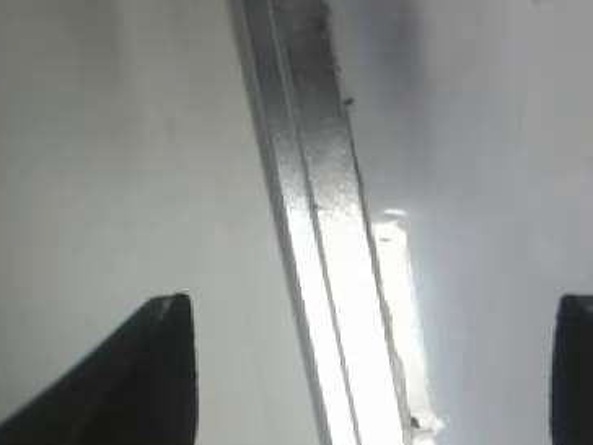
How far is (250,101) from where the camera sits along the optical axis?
0.553 feet

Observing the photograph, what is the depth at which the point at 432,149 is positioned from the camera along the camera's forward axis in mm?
171

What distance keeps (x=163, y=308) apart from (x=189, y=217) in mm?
60

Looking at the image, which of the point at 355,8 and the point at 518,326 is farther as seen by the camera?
the point at 518,326

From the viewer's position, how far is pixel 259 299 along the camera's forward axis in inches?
7.19

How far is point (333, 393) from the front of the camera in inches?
7.37

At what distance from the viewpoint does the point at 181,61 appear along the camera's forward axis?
0.541ft

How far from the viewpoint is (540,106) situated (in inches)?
6.70

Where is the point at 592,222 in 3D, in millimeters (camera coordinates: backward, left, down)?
(-179, -67, 0)

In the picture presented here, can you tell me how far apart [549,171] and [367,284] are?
0.156ft

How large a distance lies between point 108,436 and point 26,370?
0.101 m

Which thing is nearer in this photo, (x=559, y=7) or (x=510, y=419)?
(x=559, y=7)

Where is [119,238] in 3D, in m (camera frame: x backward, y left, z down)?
(-0.175, 0.038, 0.003)

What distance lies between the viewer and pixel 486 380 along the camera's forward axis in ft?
0.620

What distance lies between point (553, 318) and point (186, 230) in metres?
0.086

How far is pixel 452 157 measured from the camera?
0.564ft

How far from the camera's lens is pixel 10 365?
0.182 meters

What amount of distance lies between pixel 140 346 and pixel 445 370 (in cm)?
10.1

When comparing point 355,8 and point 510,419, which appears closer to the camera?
point 355,8

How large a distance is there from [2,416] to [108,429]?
10.7 centimetres

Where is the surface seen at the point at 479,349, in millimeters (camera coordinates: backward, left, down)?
(-186, -42, 29)
